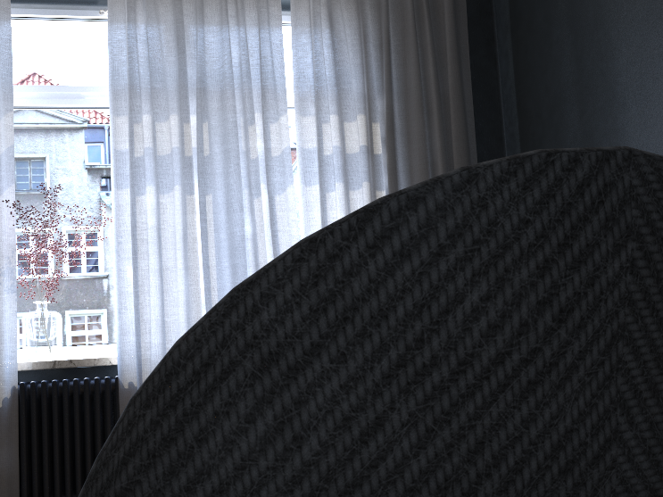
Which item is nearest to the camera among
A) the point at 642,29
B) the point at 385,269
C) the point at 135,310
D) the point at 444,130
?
the point at 385,269

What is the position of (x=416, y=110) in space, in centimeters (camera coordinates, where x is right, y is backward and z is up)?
(43, -407, 71)

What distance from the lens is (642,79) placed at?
300 cm

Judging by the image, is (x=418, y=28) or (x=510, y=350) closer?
(x=510, y=350)

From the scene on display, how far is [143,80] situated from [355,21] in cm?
112

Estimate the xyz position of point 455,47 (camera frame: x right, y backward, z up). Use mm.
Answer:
(648, -4158, 1045)

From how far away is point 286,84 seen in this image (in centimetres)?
443

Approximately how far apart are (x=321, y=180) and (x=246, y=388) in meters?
3.59

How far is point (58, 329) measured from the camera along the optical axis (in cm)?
385

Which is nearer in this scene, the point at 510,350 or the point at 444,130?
the point at 510,350

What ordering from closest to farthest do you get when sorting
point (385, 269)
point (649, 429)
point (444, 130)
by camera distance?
point (385, 269), point (649, 429), point (444, 130)

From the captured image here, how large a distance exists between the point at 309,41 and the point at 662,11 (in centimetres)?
180

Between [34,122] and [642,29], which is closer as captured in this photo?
[642,29]

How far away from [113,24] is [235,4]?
0.60 metres

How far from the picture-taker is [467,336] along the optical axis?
35cm

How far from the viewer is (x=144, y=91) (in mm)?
3905

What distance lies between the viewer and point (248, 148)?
3878 mm

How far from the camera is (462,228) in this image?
352mm

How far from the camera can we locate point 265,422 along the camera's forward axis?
356 millimetres

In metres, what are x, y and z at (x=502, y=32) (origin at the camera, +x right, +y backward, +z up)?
(0.94, -4.35, 1.18)

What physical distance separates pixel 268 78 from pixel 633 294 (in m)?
3.71

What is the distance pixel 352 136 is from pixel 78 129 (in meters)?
1.43

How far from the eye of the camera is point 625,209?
372 millimetres
